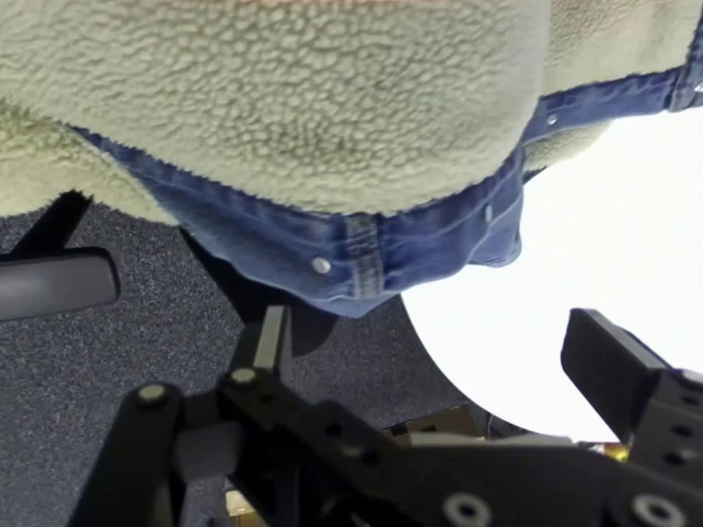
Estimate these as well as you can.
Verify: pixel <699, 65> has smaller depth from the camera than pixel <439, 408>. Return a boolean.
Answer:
True
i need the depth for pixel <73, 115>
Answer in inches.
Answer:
Roughly 8.5 in.
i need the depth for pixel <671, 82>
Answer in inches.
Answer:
Roughly 19.2 in.
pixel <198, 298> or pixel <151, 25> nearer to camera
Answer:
Pixel <151, 25>.
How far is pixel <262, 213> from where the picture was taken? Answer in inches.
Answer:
Roughly 8.8 in.
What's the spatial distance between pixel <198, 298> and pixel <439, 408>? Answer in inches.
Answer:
Roughly 42.2 in.
